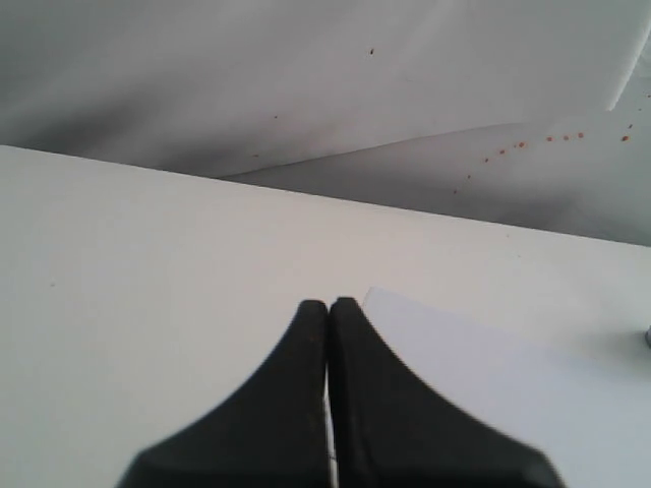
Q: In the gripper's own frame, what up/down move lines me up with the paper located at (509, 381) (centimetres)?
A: 23.6 cm down
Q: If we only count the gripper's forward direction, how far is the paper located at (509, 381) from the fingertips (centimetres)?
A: about 29.1 cm
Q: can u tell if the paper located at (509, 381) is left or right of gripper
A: right
